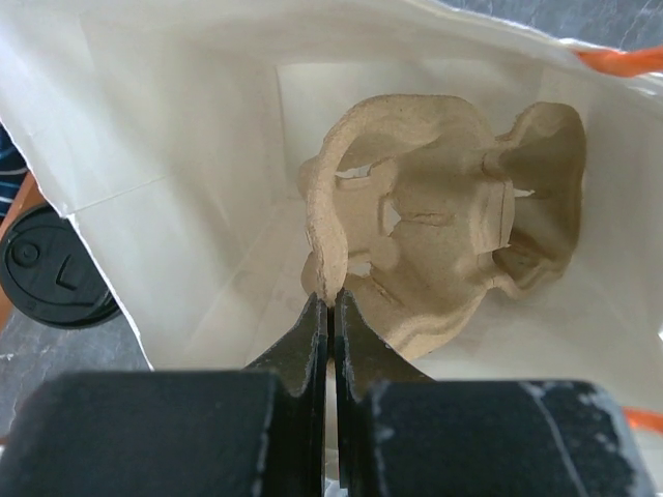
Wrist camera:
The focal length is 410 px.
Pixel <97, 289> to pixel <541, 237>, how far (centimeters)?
27.2 cm
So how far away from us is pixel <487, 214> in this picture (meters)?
0.184 m
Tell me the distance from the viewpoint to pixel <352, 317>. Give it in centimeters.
11.5 cm
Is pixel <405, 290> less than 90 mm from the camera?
no
